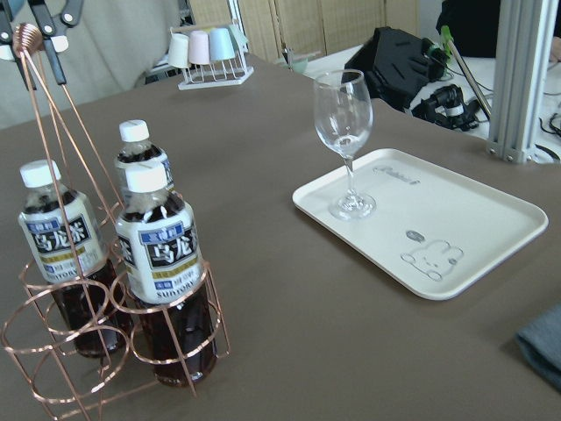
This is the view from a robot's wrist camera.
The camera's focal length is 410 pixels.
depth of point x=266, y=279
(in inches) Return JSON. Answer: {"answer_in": 20.6}
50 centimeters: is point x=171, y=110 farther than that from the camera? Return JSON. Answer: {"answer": true}
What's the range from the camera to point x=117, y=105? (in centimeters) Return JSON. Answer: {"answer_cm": 133.3}
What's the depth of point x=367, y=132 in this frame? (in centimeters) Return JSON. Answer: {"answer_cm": 52.5}
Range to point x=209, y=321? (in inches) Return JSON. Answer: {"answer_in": 15.4}
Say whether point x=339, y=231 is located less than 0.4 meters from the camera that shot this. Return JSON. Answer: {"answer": false}
